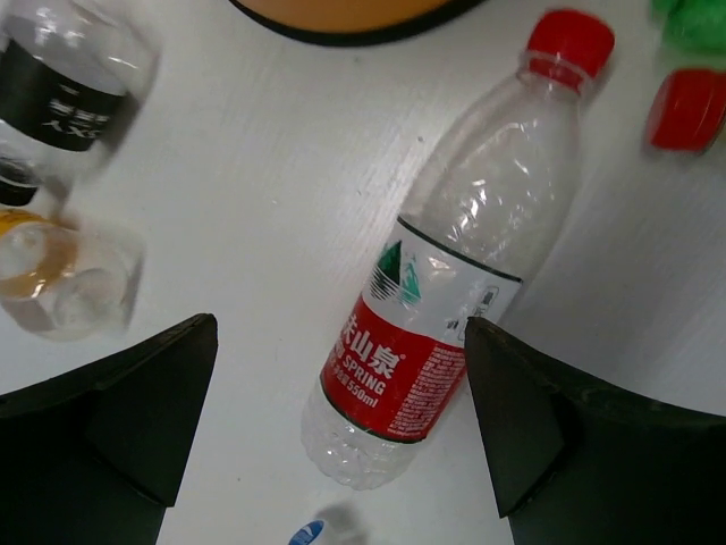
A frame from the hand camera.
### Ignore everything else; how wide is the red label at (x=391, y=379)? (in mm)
57 mm

